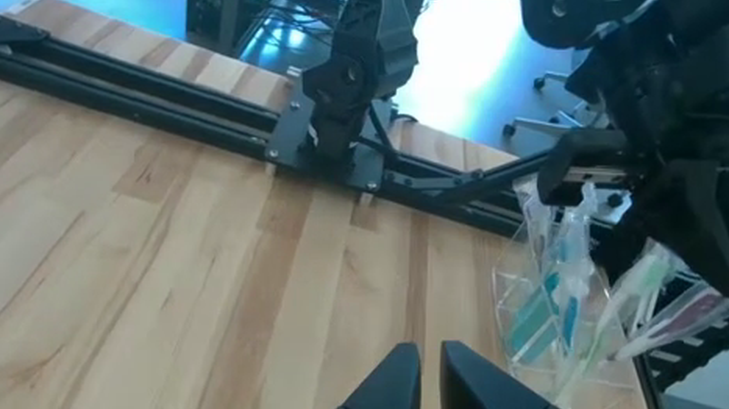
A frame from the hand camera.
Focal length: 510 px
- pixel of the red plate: Not in frame
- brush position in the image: (696,300)
